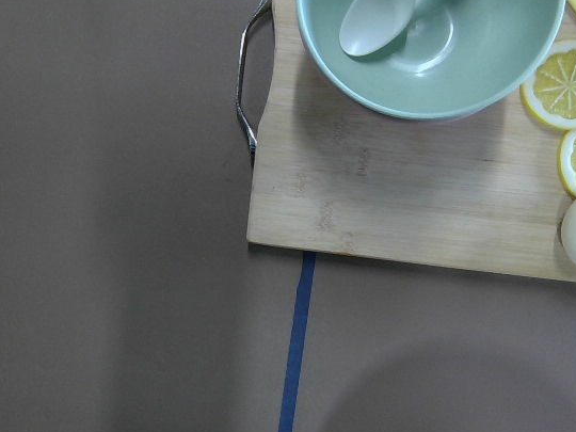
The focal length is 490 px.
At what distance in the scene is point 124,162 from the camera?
13.58 inches

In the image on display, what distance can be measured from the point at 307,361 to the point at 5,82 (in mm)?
287

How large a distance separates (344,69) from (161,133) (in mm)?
136

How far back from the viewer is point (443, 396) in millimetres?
338

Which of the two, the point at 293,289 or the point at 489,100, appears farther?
the point at 293,289

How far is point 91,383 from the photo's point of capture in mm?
351

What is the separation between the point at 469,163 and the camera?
0.324m

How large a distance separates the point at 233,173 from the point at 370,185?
94 millimetres

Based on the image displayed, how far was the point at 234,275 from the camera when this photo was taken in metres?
0.343

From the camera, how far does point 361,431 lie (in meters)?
0.342

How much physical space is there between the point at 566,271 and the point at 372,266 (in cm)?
12.8

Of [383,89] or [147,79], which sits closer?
[383,89]

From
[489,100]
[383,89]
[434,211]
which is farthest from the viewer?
[434,211]

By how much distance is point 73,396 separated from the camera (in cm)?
35.2

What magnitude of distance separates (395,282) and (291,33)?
18.1 centimetres

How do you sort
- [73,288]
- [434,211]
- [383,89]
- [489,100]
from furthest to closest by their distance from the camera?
[73,288], [434,211], [383,89], [489,100]

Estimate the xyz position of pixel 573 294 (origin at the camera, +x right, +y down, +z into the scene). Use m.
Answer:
(0.193, 0.053, 0.330)

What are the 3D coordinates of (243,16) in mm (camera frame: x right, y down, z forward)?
(-30, -137, 337)

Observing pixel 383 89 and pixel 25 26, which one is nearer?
pixel 383 89

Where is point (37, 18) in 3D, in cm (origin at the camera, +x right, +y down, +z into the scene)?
(-17.5, -13.8, 34.5)

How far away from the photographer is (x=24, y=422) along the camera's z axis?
355 millimetres

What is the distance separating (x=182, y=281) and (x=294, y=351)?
3.61 inches

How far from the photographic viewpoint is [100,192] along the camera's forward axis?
13.65 inches
